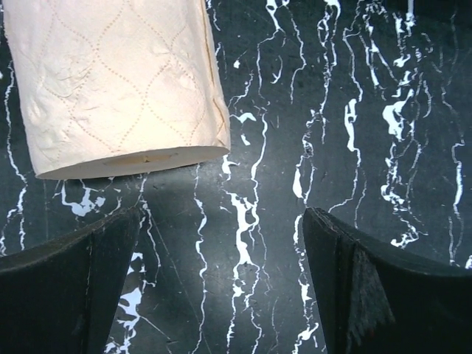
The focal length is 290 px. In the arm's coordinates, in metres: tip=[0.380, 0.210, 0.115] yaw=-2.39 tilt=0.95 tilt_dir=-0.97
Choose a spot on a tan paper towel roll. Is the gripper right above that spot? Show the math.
Tan paper towel roll: pixel (120, 88)
Spot straight below the gripper: (199, 205)
Gap right in the image ≈ -0.049 m
Gap up in the image ≈ 0.056 m
Image right, in the arm's axes = (cos(yaw), sin(yaw)) = (cos(-2.39), sin(-2.39)) = (-0.731, -0.683)
Image up, in the arm's axes = (-sin(yaw), cos(yaw)) = (0.683, -0.731)
Move = gap right × image right + gap up × image up = -0.049 × (-0.731, -0.683) + 0.056 × (0.683, -0.731) = (0.074, -0.007) m
Goal = tip + move = (0.380, 0.210) + (0.074, -0.007) = (0.454, 0.203) m
Length of the move = √(0.074² + (-0.007)²) = 0.074 m
Lined up (within 0.02 m)? 0.074 ≥ 0.02, so no
